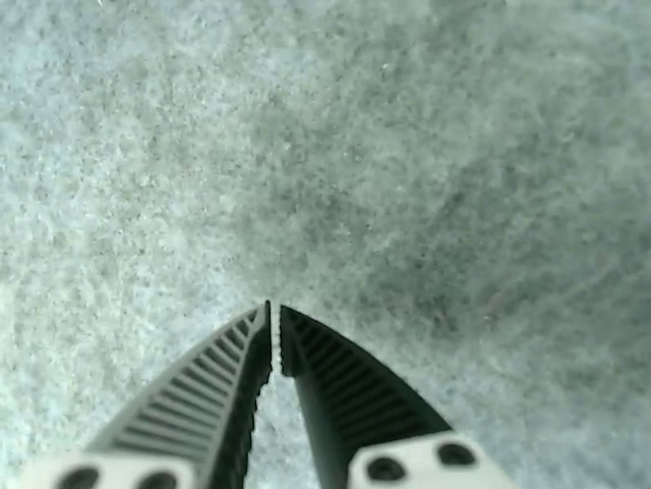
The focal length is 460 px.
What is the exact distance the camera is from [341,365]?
10.0 centimetres

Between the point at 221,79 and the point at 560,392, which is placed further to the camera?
the point at 221,79

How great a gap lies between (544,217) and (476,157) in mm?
22

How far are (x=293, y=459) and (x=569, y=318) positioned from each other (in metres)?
0.090

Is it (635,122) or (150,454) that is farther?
(635,122)

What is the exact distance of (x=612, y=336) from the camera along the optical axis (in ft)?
0.359

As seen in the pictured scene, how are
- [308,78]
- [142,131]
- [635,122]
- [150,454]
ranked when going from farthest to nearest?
[142,131] → [308,78] → [635,122] → [150,454]

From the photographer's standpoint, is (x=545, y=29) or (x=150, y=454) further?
(x=545, y=29)

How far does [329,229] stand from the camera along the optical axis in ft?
0.427

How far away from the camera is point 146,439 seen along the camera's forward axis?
3.14 inches

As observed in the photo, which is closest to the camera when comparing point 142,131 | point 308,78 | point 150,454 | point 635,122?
point 150,454

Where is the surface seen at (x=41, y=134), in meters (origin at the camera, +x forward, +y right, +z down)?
(0.162, -0.099, -0.039)

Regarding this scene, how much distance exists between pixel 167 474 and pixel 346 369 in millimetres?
41

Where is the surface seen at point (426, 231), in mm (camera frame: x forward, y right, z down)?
(121, 27, -4)

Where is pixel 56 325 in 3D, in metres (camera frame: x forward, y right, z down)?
(0.170, -0.098, 0.030)

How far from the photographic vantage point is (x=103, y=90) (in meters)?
0.150

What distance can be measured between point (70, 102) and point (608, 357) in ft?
0.580

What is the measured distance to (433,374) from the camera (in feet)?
0.410

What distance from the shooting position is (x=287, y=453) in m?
0.143

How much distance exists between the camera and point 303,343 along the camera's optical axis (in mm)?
108

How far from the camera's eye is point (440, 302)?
0.400 feet

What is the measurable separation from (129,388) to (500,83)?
0.494 ft

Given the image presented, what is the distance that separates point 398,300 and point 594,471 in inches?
2.49
